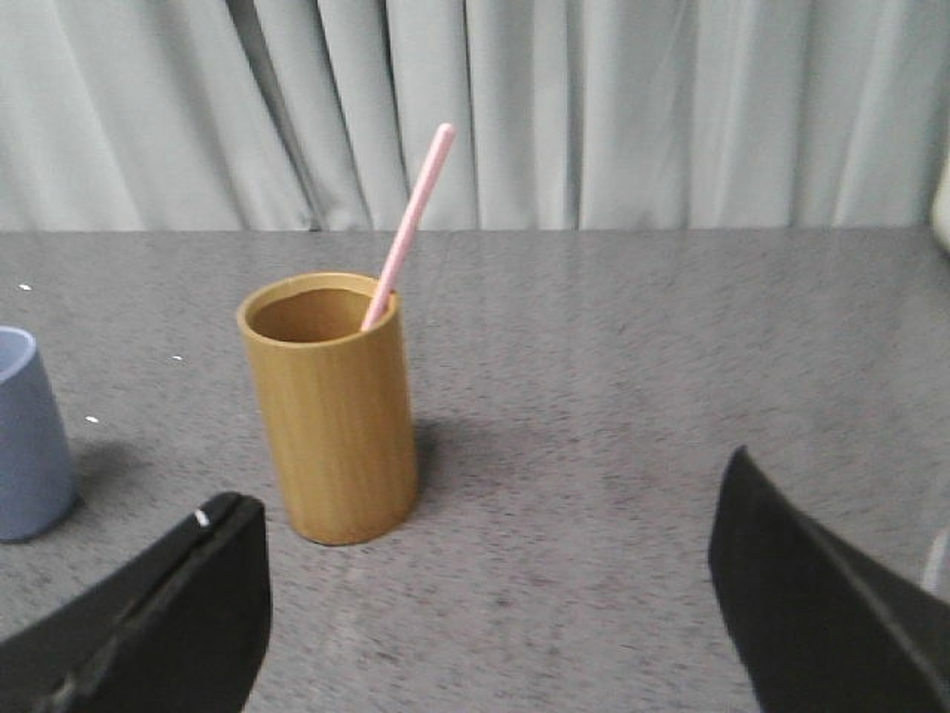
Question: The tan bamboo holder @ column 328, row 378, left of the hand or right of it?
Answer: Left.

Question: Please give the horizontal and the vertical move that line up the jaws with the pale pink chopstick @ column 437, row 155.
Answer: Left: 0.8 inches / up: 1.2 inches.

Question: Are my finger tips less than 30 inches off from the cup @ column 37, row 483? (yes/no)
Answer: Yes.

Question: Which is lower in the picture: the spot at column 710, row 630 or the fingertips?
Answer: The spot at column 710, row 630.

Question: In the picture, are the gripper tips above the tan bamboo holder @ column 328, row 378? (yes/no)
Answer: No.

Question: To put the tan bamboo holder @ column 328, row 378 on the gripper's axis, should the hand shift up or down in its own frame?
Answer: Down.

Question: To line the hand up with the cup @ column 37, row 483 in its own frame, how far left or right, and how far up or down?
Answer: Left: 9.7 inches / down: 5.8 inches.

